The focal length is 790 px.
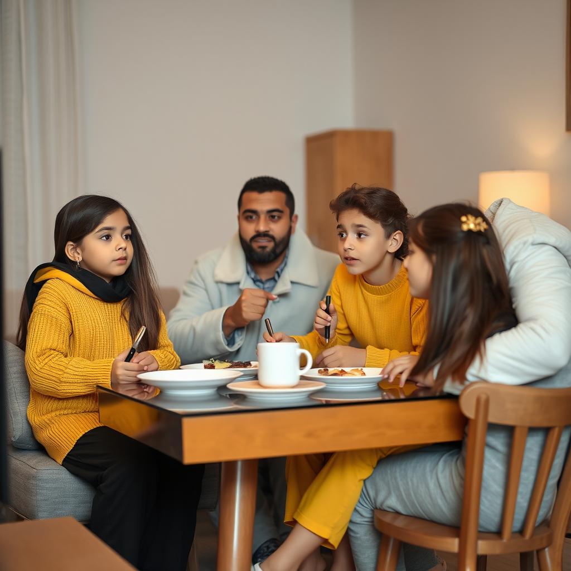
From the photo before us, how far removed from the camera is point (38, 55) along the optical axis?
3.81m

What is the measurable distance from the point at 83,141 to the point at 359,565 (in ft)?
9.47

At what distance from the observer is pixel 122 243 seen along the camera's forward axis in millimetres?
2215

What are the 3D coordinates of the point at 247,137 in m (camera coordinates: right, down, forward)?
(-0.22, -0.83, 4.43)

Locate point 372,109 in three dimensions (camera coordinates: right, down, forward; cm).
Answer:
(50, -101, 451)

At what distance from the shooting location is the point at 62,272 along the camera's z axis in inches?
83.9

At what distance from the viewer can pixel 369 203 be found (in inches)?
86.4

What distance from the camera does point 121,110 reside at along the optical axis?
13.5 ft

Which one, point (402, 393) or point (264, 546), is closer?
point (402, 393)

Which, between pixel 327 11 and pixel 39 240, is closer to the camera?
pixel 39 240

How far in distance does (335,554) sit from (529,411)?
0.74 meters

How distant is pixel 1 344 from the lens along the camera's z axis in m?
0.72

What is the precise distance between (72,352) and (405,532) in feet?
3.40

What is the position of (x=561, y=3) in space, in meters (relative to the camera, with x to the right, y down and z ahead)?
(1.12, -1.14, 3.19)

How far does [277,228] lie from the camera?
2.89 m

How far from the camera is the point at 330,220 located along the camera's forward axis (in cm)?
428

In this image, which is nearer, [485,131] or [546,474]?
[546,474]

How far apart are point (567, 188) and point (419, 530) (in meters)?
2.07

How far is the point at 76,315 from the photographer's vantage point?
2104 mm

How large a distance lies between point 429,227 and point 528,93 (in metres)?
2.06

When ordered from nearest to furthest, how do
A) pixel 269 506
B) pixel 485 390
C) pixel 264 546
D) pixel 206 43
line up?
1. pixel 485 390
2. pixel 264 546
3. pixel 269 506
4. pixel 206 43

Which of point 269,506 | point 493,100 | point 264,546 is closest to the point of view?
point 264,546

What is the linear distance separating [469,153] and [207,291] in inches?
61.1
